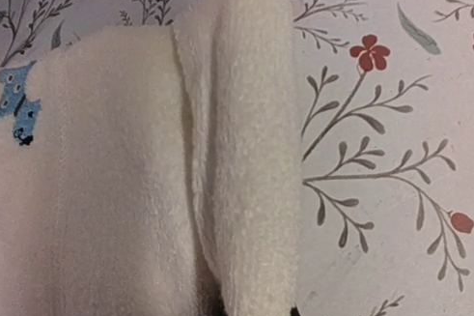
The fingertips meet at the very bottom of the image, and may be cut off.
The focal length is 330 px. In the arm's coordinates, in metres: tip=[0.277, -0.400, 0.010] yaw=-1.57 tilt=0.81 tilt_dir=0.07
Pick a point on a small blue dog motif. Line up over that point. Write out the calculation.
Small blue dog motif: pixel (14, 103)
Spot straight below the gripper: (257, 304)
Offset right in the picture: about -0.115 m
Offset up in the picture: about 0.075 m
Picture right, in the arm's axes = (cos(yaw), sin(yaw)) = (cos(-1.57), sin(-1.57)) = (0.001, -1.000)
Picture up, in the arm's axes = (-sin(yaw), cos(yaw)) = (1.000, 0.001)
Move = offset right * picture right + offset up * picture up = -0.115 * (0.001, -1.000) + 0.075 * (1.000, 0.001) = (0.075, 0.115) m
Target = tip + move = (0.277, -0.400) + (0.075, 0.115) = (0.352, -0.285) m
Length of the move = sqrt(0.075^2 + 0.115^2) = 0.137 m
Lined up before moving (within 0.02 m)? 0.137 >= 0.02, so no
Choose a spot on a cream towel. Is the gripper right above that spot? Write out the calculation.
Cream towel: pixel (125, 164)
Spot straight below the gripper: (257, 304)
Offset right in the picture: about -0.048 m
Offset up in the picture: about 0.046 m
Picture right, in the arm's axes = (cos(yaw), sin(yaw)) = (cos(-1.57), sin(-1.57)) = (0.001, -1.000)
Picture up, in the arm's axes = (-sin(yaw), cos(yaw)) = (1.000, 0.001)
Move = offset right * picture right + offset up * picture up = -0.048 * (0.001, -1.000) + 0.046 * (1.000, 0.001) = (0.046, 0.048) m
Target = tip + move = (0.277, -0.400) + (0.046, 0.048) = (0.323, -0.352) m
Length of the move = sqrt(0.046^2 + 0.048^2) = 0.066 m
Lined up (within 0.02 m)? 0.066 >= 0.02, so no
